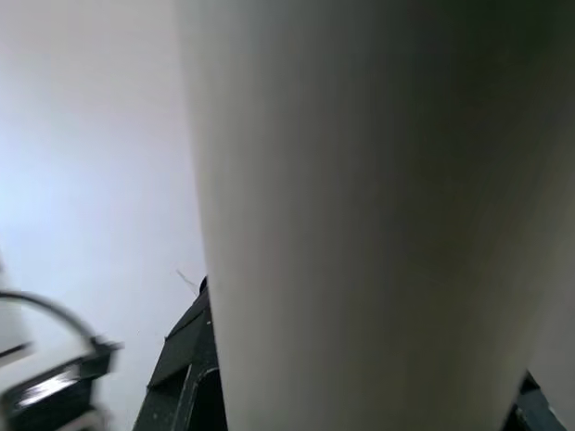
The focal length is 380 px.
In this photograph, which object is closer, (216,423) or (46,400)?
(216,423)

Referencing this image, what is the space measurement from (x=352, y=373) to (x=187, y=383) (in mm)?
27

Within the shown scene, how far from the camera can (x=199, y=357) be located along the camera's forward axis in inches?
2.57

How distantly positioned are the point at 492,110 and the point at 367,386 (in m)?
0.041

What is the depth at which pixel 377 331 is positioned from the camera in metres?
0.051

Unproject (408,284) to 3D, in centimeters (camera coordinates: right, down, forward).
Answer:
(1.5, 0.9, 4.7)

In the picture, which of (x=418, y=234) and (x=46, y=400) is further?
(x=46, y=400)

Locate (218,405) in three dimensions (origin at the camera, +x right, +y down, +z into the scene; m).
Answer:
(-0.012, 0.032, 0.064)

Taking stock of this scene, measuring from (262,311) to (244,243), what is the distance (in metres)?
0.011

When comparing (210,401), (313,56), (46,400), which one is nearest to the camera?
(313,56)

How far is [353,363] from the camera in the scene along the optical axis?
0.054m

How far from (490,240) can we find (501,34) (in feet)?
0.077

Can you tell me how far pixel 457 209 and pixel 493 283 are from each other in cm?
1.3

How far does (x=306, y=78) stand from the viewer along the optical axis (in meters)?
0.042

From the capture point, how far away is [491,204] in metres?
0.044

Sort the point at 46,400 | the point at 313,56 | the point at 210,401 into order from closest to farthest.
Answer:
1. the point at 313,56
2. the point at 210,401
3. the point at 46,400

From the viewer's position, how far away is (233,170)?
52 mm

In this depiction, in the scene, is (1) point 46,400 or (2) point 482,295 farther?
(1) point 46,400

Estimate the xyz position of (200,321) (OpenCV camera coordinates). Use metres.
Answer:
(-0.017, 0.021, 0.075)

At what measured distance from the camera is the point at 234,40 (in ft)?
0.147

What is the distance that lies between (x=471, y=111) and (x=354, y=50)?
0.047 ft

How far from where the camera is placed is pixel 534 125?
4.2 centimetres

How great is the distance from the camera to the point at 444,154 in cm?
4.2
